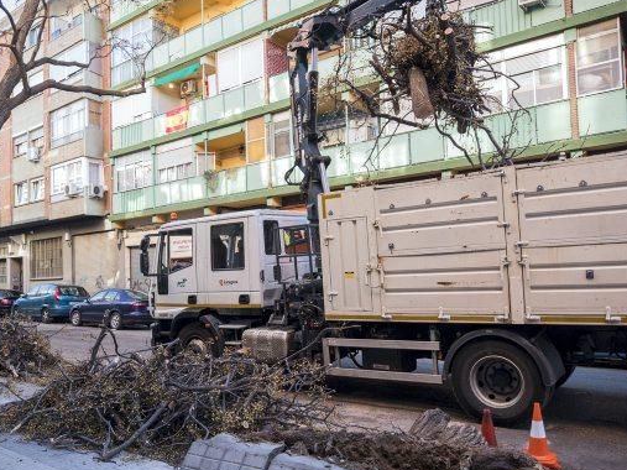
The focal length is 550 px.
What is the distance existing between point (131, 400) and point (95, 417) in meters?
0.45

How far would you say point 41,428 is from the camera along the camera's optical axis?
17.5ft

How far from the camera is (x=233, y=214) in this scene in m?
8.72

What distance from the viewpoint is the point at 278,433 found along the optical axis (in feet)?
14.3

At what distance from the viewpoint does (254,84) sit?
2097 cm

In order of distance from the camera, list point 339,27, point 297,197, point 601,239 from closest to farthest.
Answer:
1. point 601,239
2. point 339,27
3. point 297,197

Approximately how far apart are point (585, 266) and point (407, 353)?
7.38 ft

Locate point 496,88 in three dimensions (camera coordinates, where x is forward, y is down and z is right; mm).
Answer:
(15612, -3963, 4948)

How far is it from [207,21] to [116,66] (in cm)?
517

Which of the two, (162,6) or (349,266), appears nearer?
(349,266)

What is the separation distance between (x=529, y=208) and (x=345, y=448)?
11.5ft

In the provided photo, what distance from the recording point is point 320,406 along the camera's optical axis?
6201 mm

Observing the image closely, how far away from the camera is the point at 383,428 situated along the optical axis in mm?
5962

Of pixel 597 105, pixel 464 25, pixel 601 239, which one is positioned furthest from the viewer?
pixel 597 105

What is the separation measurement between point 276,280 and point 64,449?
13.6ft

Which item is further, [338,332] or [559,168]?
[338,332]

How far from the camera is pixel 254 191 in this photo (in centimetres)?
2019

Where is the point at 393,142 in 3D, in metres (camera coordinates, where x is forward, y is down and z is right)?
(16.73, -2.71, 2.35)

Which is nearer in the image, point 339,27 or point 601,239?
point 601,239

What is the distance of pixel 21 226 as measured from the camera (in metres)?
30.8

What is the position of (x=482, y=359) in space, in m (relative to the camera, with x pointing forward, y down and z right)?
(6.18, 1.38, 1.86)

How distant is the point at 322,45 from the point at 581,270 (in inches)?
197

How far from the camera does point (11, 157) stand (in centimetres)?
3187
